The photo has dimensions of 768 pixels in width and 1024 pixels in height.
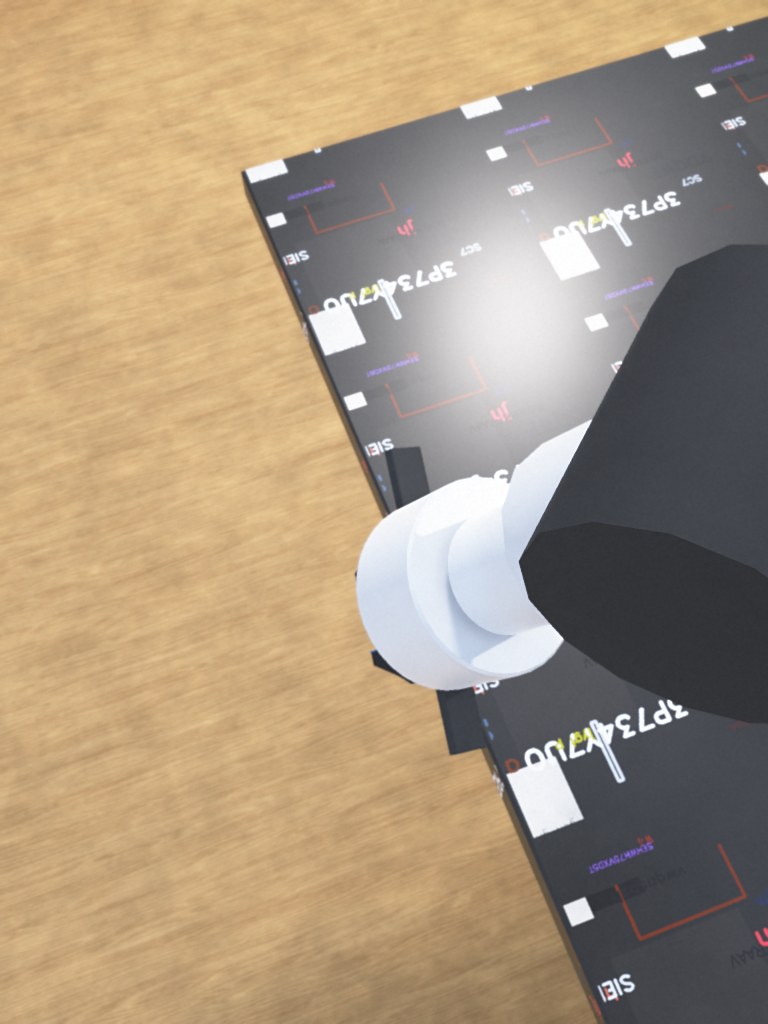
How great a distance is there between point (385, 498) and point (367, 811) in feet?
2.58

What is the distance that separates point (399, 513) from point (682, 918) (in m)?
0.28

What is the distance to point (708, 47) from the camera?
923mm

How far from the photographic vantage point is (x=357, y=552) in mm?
1604

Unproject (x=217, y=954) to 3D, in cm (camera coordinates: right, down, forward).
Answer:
(-19.0, 50.4, 135.2)

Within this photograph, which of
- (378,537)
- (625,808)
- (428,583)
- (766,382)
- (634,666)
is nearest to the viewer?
(766,382)

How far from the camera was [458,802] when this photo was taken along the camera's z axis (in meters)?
1.43

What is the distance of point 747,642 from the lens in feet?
1.03

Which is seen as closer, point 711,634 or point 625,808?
point 711,634

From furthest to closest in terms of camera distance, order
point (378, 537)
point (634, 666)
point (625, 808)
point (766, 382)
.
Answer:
point (625, 808) > point (378, 537) > point (634, 666) > point (766, 382)

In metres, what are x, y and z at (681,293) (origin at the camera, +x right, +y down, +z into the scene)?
(0.088, -0.065, 0.351)

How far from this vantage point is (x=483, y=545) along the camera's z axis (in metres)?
0.42

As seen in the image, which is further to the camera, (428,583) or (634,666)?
(428,583)

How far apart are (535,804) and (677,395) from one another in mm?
366

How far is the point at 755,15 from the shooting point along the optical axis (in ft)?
6.92

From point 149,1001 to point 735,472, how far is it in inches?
48.24

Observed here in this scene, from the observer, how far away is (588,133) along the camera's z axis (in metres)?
0.88

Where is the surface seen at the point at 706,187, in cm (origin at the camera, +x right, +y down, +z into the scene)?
(23.1, -23.2, 85.0)

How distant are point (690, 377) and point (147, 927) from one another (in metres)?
1.22

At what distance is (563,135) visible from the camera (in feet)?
2.90

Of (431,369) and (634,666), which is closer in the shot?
(634,666)

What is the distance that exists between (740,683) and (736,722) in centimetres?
33.5

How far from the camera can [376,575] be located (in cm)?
45.7
